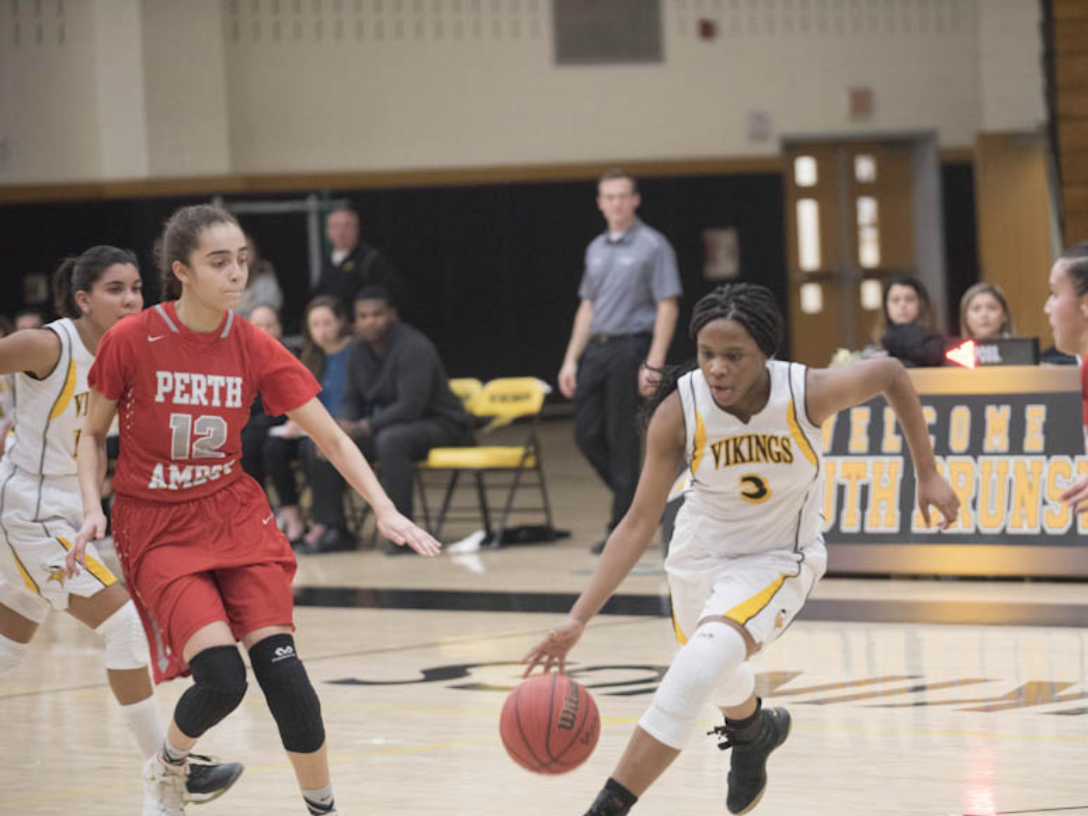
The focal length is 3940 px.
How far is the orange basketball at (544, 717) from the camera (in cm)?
923.7
